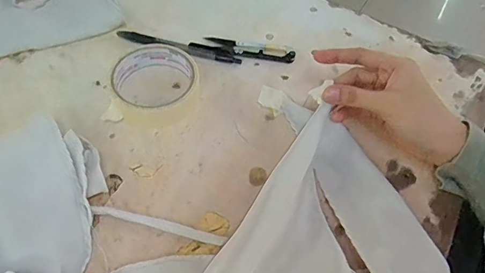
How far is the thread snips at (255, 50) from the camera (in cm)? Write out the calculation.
Edge pixels: (204, 39), (295, 52)
Physical size ≈ 10.3 cm
Size in the image = sqrt((295 - 204)^2 + (52 - 39)^2) = 92 px
Focal length ≈ 380 px
Distance = focal length * physical size / size in the image = 380 * 10.3 / 92 = 42.5 cm
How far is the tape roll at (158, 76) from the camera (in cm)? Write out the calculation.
Edge pixels: (110, 76), (195, 76)
Physical size ≈ 8.5 cm
Size in the image = 195 - 110 = 85 px
Distance = focal length * physical size / size in the image = 380 * 8.5 / 85 = 38.0 cm
